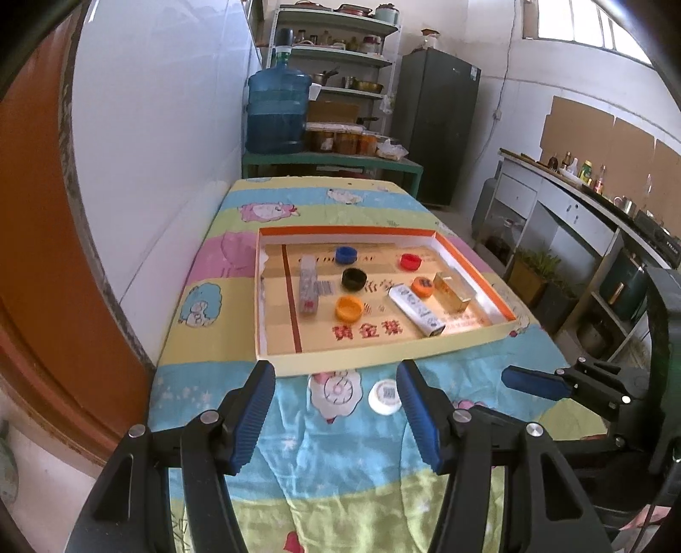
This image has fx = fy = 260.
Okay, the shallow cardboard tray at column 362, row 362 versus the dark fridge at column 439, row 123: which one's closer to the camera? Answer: the shallow cardboard tray
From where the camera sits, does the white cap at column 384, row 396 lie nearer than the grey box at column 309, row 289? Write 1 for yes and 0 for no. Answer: 1
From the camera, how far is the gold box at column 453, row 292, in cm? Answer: ~31.9 centimetres
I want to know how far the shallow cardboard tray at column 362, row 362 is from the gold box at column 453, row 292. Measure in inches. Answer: ~6.8 inches
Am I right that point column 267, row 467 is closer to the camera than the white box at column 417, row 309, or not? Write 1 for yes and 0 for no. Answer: 1
